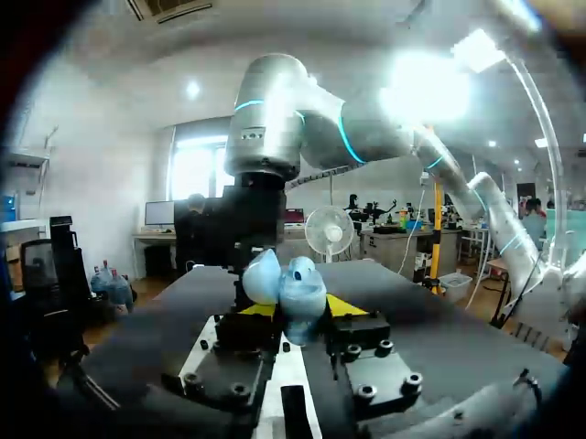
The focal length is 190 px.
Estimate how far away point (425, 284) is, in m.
0.853
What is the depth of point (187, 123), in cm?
255.1
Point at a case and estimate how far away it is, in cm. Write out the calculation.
Position in the image: (291, 291)
Edge pixels: (279, 300), (326, 300)
Apparent size = 326 − 279 = 47 px
Real size ≈ 2.4 cm
Distance = focal length × real size ÷ apparent size = 190 × 2.4 ÷ 47 = 9.7 cm
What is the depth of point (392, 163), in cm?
289.1
